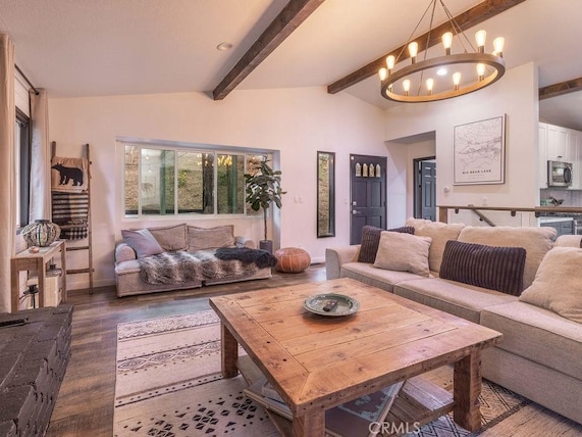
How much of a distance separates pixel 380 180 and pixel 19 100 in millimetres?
5593

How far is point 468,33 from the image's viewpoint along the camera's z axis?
3927mm

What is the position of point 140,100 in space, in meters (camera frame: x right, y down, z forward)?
(-2.05, -1.60, 4.34)

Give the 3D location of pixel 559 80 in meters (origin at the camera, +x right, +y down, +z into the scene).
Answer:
(3.66, -1.89, 4.50)

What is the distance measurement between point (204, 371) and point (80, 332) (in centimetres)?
136

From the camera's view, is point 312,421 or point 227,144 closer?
point 312,421

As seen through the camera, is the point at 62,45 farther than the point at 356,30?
No

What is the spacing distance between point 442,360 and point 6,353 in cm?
205

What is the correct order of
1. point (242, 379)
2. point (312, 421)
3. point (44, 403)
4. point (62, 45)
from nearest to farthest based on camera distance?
1. point (312, 421)
2. point (44, 403)
3. point (242, 379)
4. point (62, 45)

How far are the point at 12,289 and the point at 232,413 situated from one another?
200 cm

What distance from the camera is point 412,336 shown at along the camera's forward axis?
1.54 metres

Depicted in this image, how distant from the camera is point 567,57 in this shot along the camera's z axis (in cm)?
397

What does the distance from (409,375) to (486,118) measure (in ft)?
15.0

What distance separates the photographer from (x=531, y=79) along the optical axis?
4143 millimetres

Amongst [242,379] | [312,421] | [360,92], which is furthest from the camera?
[360,92]

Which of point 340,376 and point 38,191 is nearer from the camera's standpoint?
point 340,376

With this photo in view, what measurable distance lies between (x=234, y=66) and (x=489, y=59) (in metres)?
2.68

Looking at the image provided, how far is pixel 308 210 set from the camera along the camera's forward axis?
18.7 ft

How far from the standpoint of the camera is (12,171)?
236 centimetres

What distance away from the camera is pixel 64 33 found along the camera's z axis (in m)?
2.39

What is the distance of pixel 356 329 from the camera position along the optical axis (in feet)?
5.33

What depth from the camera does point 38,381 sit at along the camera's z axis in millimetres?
1412

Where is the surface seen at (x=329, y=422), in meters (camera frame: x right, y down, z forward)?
(0.17, 0.89, 1.41)
